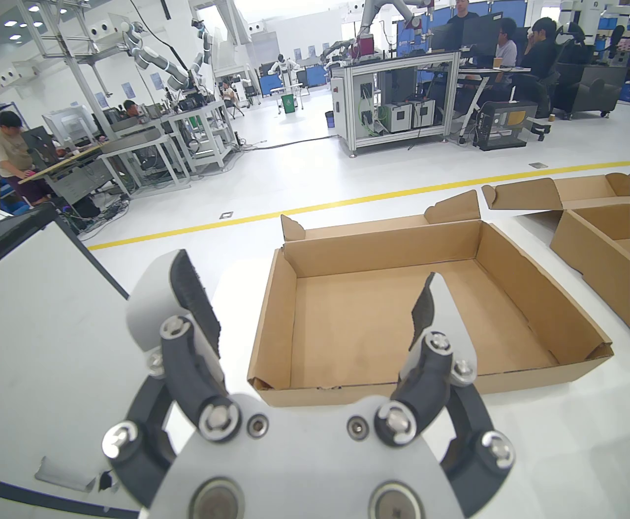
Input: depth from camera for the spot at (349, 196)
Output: 2.149 m
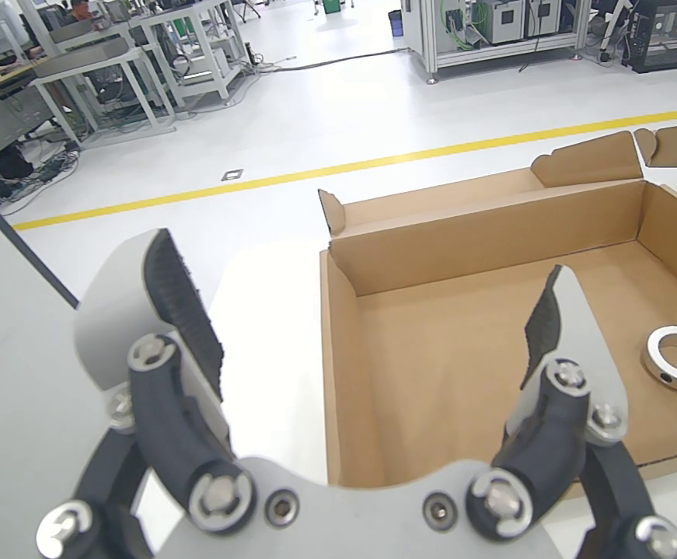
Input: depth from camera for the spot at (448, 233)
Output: 0.351 m
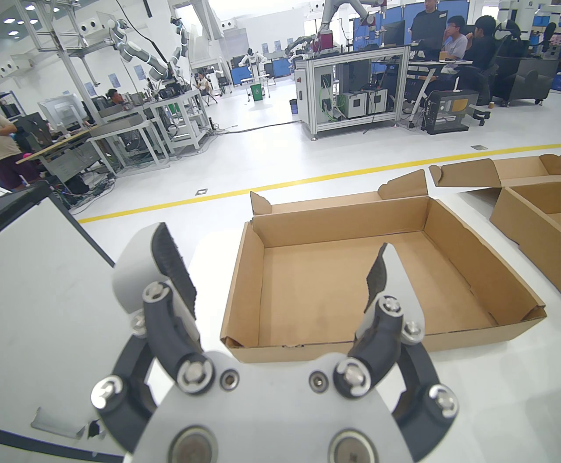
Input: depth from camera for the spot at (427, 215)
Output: 0.351 m
